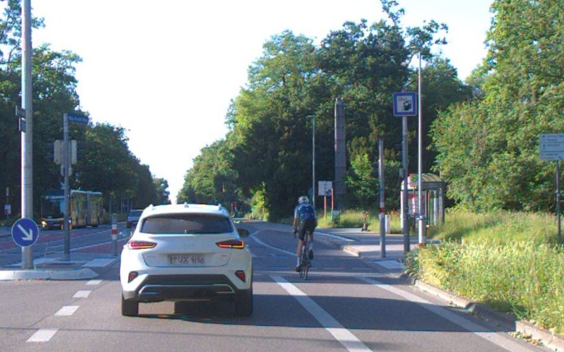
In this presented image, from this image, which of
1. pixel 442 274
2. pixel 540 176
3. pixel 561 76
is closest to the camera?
pixel 442 274

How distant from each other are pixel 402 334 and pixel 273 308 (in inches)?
129

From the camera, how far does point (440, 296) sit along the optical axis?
1702 cm

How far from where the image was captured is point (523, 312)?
1328cm

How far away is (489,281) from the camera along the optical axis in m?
15.7

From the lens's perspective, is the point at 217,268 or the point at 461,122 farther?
the point at 461,122

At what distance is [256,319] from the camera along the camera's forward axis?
45.1 ft

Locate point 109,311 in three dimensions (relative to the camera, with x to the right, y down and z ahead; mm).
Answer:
(-2405, 1808, 14549)

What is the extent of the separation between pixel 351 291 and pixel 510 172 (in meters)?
50.4

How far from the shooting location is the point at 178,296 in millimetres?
13266

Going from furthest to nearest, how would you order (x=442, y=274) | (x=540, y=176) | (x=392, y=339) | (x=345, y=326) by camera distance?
(x=540, y=176), (x=442, y=274), (x=345, y=326), (x=392, y=339)

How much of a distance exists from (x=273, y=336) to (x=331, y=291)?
6156 millimetres

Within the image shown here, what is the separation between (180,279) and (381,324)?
2.59 meters

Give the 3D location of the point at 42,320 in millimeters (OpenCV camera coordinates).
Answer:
(-3135, 1804, 13624)

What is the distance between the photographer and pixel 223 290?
526 inches

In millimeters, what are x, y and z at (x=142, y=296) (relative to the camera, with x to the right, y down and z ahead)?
(-1770, 1453, 13230)

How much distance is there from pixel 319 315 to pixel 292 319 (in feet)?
1.84

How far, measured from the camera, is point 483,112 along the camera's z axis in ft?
237

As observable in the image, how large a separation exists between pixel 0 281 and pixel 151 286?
795 centimetres

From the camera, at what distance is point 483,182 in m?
66.0

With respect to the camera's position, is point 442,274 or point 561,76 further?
point 561,76

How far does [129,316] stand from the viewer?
13857mm

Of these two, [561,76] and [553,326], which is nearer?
[553,326]
